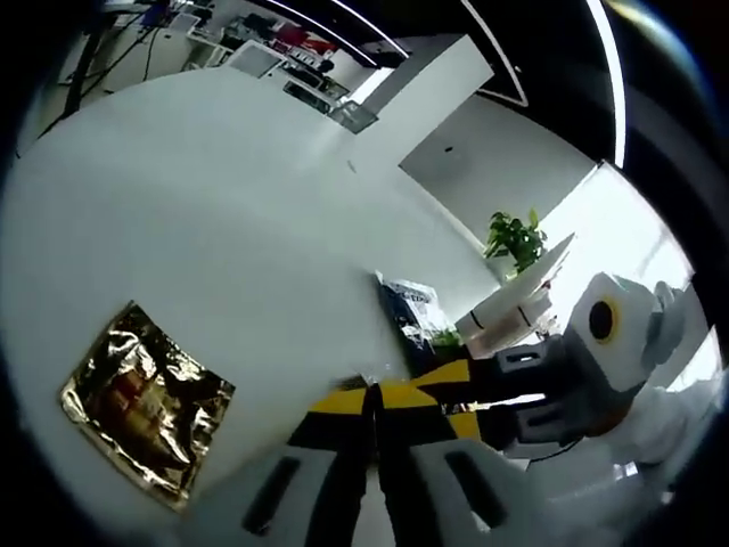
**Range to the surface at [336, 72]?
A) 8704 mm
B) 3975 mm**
B) 3975 mm

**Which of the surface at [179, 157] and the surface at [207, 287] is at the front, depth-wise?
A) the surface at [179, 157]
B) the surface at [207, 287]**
B) the surface at [207, 287]

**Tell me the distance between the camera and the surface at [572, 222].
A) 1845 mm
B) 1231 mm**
A) 1845 mm

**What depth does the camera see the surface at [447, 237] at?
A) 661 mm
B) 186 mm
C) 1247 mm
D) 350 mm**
A) 661 mm

